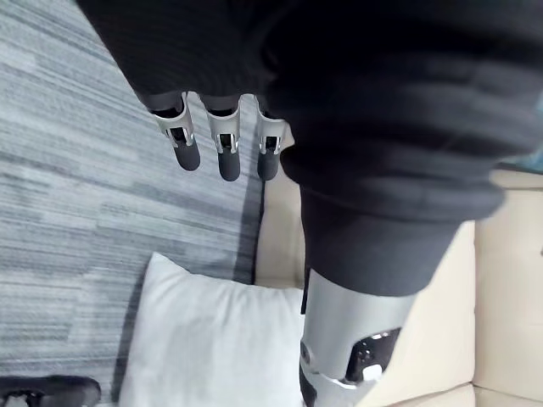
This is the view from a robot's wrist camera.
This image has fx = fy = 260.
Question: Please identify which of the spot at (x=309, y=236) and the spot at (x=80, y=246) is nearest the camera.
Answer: spot at (x=309, y=236)

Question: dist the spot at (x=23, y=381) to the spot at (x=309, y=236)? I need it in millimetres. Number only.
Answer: 595

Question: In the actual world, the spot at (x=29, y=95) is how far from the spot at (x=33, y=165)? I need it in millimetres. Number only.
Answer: 128

